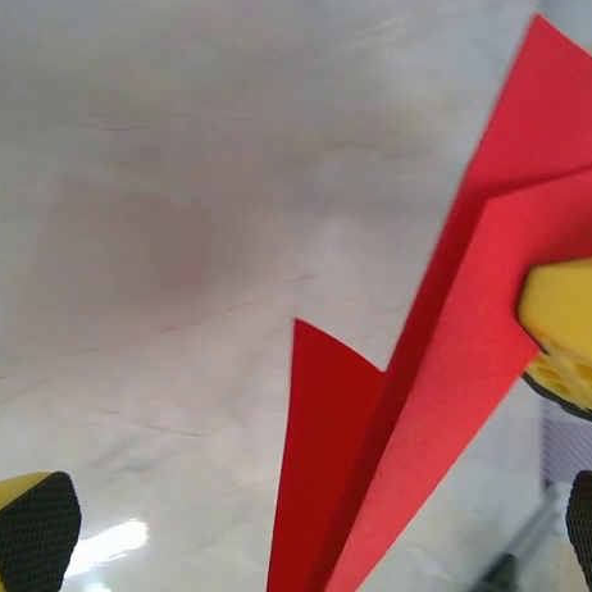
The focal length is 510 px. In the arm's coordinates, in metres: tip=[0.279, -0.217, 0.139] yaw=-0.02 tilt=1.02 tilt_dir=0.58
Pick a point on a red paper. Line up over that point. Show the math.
Red paper: pixel (570, 169)
Spot straight below the gripper: (24, 426)
Offset right in the image ≈ 0.079 m
Offset up in the image ≈ 0.076 m
Image right, in the arm's axes = (cos(yaw), sin(yaw)) = (cos(-0.02), sin(-0.02)) = (1.000, -0.020)
Image up, in the arm's axes = (-sin(yaw), cos(yaw)) = (0.020, 1.000)
Move = offset right × image right + offset up × image up = 0.079 × (1.000, -0.020) + 0.076 × (0.020, 1.000) = (0.081, 0.074) m
Goal = tip + move = (0.279, -0.217) + (0.081, 0.074) = (0.360, -0.143) m
Length of the move = √(0.081² + 0.074²) = 0.110 m
Lined up before moving (within 0.02 m)? 0.110 ≥ 0.02, so no
